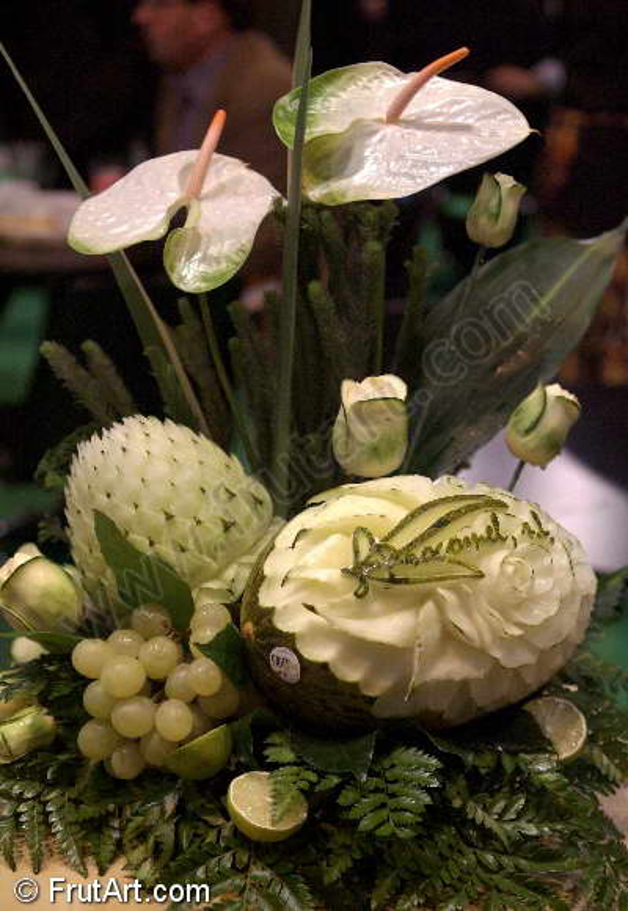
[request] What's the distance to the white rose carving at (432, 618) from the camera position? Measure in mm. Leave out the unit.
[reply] 929
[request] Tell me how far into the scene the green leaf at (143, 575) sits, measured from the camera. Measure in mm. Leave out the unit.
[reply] 1020
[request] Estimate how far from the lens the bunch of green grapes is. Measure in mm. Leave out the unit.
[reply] 1018
